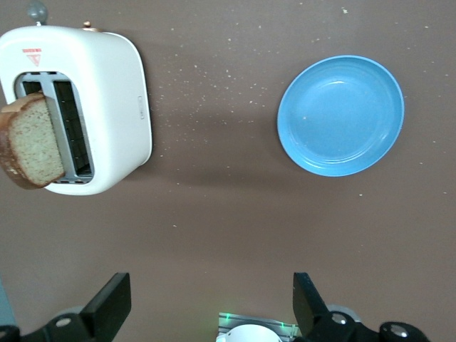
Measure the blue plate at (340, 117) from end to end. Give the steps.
Physical span ≈ 19.6 cm
Edge pixels: (278, 116), (403, 116)
Span in the image = 403 - 278 = 125 px
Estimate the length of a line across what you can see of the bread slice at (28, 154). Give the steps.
Physical span ≈ 10.4 cm
Edge pixels: (15, 101), (37, 187)
Span in the image = sqrt((37 - 15)^2 + (187 - 101)^2) = 89 px
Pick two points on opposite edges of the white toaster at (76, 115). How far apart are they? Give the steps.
Physical span ≈ 21.7 cm
Edge pixels: (66, 27), (86, 195)
Span in the image = sqrt((86 - 66)^2 + (195 - 27)^2) = 169 px
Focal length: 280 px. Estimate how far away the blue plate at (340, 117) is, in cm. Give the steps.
Depth = focal length * physical span / span in the image = 280 * 19.6 / 125 = 43.9 cm
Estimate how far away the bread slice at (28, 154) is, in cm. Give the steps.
Depth = focal length * physical span / span in the image = 280 * 10.4 / 89 = 32.7 cm
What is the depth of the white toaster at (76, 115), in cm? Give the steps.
Depth = focal length * physical span / span in the image = 280 * 21.7 / 169 = 36.0 cm
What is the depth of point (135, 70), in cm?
43.8
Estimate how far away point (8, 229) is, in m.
0.655
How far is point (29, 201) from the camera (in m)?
0.617
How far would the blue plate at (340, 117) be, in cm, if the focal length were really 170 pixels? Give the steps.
Depth = focal length * physical span / span in the image = 170 * 19.6 / 125 = 26.7 cm
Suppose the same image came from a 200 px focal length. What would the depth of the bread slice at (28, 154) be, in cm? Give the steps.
Depth = focal length * physical span / span in the image = 200 * 10.4 / 89 = 23.4 cm
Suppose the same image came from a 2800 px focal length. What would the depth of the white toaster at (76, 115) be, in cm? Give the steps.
Depth = focal length * physical span / span in the image = 2800 * 21.7 / 169 = 359.5 cm
